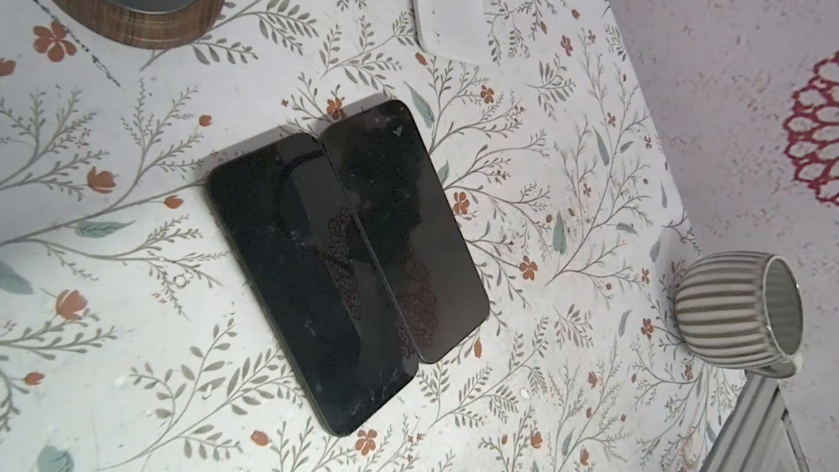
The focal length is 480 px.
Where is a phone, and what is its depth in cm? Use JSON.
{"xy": [281, 206], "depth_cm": 25.5}
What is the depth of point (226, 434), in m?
0.233
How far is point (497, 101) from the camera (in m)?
0.373
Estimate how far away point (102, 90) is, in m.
0.224
